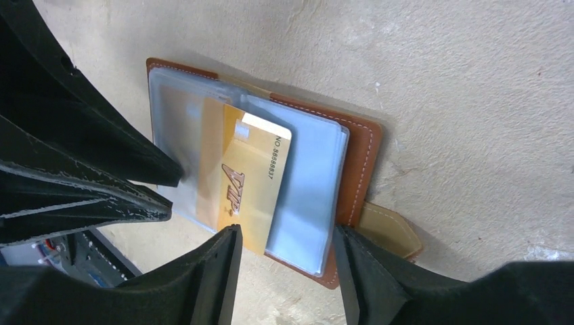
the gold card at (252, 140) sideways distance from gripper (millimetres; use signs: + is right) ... -19
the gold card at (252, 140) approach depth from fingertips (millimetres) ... 33
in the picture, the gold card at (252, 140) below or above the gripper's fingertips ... above
